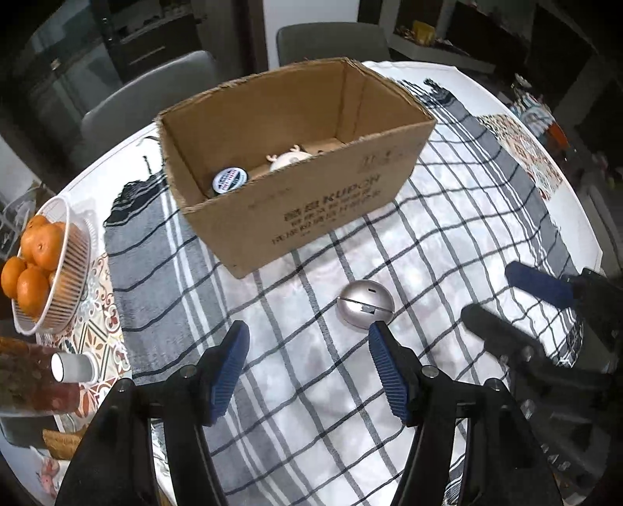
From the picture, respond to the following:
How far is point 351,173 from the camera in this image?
185mm

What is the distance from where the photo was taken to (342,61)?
210 millimetres

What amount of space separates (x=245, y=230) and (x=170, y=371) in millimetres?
199

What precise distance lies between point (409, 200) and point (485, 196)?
171mm

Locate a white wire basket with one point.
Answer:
(76, 268)

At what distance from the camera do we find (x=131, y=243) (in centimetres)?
28.2

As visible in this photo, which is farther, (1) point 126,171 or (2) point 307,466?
(1) point 126,171

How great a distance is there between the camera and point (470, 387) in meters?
0.06

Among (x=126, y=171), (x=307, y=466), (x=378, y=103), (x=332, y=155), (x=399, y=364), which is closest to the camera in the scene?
(x=399, y=364)

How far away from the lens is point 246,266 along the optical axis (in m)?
0.25

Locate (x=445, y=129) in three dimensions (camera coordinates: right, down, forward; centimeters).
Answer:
(28.4, -28.2, 38.2)

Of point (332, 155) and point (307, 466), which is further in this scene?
point (307, 466)

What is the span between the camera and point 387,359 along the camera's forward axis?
0.286ft

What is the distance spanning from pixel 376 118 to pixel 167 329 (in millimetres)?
364

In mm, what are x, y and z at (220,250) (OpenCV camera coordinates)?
(-73, -12, 190)

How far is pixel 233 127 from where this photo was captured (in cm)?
23.5

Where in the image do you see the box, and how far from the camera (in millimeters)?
(312, 202), 198 millimeters

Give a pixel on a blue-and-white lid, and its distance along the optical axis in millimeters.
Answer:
[230, 180], 276 millimeters

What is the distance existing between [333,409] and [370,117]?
34.8 cm

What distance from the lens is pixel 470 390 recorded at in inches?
2.37
